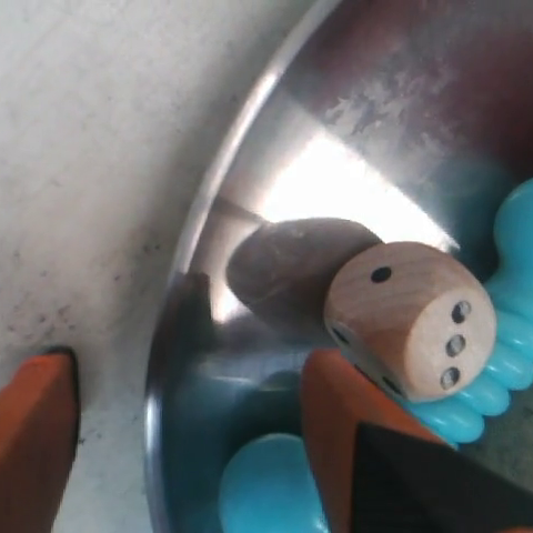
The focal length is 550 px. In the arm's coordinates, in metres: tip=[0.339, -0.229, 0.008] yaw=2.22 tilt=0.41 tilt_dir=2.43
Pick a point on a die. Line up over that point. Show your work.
Die: at (408, 313)
Where the gripper would land: (185, 375)
Offset right in the image: about 0.043 m
Offset up in the image: about 0.017 m
Image right, in the arm's axes = (cos(yaw), sin(yaw)) = (cos(2.22), sin(2.22)) = (-0.605, 0.797)
Image up, in the arm's axes = (-sin(yaw), cos(yaw)) = (-0.797, -0.605)
Move = offset right * image right + offset up * image up = 0.043 * (-0.605, 0.797) + 0.017 * (-0.797, -0.605) = (-0.040, 0.024) m
Goal = tip + move = (0.339, -0.229) + (-0.040, 0.024) = (0.299, -0.205) m
Length of the move = sqrt((-0.040)^2 + 0.024^2) = 0.047 m
Lined up before moving (within 0.02 m)? 0.047 >= 0.02, so no
